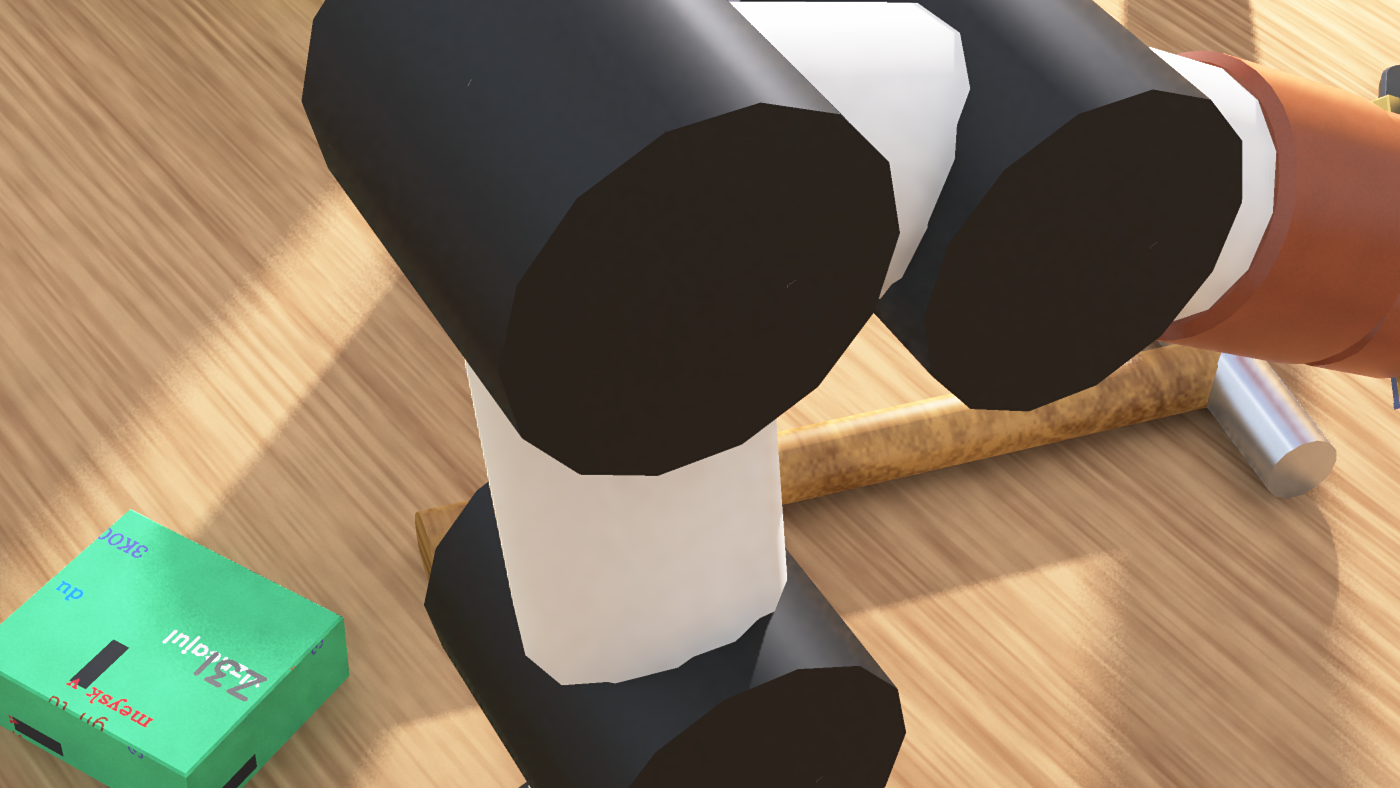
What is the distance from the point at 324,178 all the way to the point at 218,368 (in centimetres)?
11.7

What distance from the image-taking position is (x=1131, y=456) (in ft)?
2.756

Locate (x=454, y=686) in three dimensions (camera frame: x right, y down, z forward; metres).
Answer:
(-0.078, 0.093, 0.751)

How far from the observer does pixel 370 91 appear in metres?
0.454

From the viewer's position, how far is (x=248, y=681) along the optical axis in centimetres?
71.2

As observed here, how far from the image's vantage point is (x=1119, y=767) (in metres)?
0.736

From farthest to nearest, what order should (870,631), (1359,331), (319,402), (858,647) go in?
(319,402) > (870,631) > (1359,331) > (858,647)

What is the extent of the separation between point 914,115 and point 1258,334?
14.4cm

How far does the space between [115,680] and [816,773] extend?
0.250 m

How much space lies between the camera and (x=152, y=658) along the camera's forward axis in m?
0.717

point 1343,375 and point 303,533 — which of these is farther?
point 1343,375

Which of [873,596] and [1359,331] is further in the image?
[873,596]

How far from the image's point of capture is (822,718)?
551 mm

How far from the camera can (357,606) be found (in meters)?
0.774

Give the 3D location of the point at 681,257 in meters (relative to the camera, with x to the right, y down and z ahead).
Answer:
(-0.003, -0.025, 0.431)

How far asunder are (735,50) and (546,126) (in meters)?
0.039

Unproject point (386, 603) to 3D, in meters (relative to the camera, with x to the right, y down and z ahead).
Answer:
(-0.103, 0.069, 0.776)

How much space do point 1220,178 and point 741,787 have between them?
0.177m

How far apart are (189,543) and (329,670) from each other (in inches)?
2.46

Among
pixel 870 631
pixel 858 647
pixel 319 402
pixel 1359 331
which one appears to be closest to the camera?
pixel 858 647

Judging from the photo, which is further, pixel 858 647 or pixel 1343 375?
pixel 1343 375

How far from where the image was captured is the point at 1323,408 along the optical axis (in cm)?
86.2

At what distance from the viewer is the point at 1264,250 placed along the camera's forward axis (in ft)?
1.852
